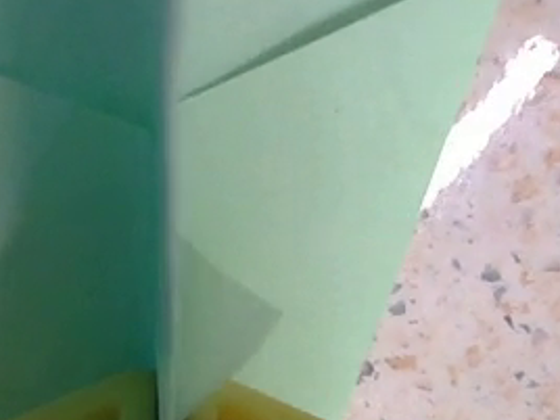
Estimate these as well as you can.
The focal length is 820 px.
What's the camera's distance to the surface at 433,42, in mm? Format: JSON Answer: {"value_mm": 111}
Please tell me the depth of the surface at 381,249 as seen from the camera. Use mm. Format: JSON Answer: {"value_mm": 115}
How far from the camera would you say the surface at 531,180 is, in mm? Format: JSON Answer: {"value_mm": 122}
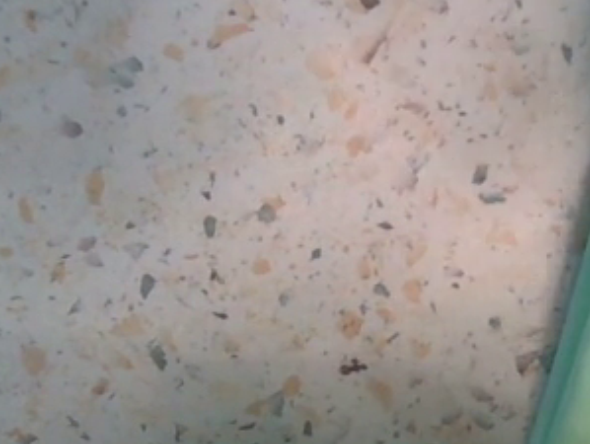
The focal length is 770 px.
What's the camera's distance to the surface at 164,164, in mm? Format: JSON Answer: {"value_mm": 88}
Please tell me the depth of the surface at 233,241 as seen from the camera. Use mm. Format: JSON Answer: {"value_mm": 88}
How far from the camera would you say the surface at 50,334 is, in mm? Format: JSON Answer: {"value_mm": 93}
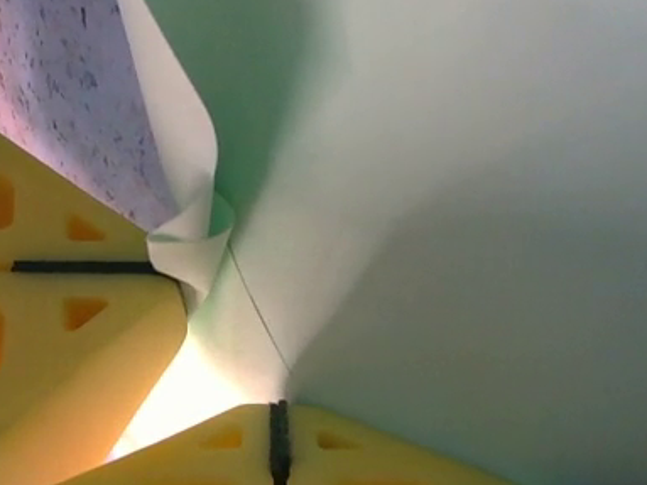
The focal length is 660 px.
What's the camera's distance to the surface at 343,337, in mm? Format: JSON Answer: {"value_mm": 84}
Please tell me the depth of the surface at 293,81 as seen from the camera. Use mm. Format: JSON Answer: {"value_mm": 77}
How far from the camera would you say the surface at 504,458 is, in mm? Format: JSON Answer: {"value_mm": 72}
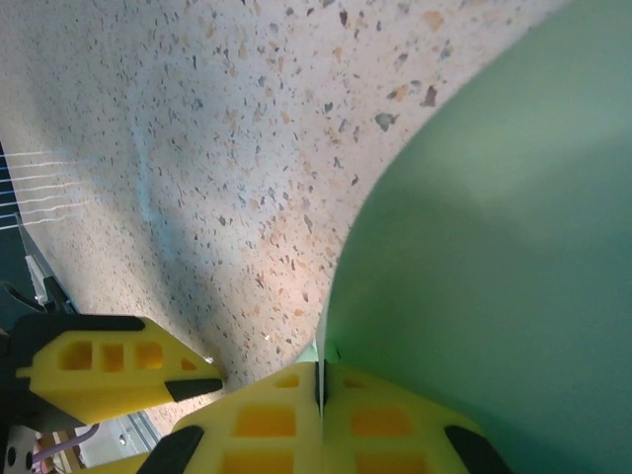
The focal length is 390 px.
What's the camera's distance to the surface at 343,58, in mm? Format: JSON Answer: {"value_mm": 75}
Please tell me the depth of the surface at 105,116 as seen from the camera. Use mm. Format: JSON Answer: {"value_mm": 185}
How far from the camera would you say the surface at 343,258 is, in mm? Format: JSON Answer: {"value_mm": 87}
